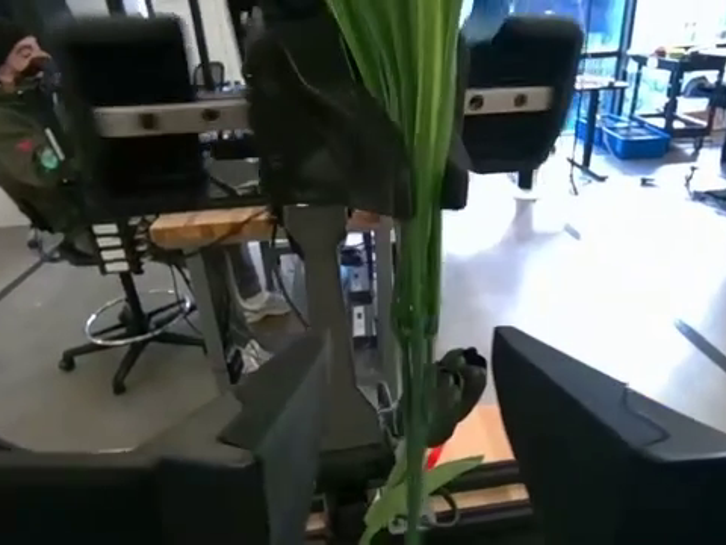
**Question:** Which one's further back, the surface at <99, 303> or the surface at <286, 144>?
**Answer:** the surface at <99, 303>

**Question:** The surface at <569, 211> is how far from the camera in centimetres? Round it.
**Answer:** 363 centimeters

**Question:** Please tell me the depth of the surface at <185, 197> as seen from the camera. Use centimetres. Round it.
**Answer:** 17 centimeters

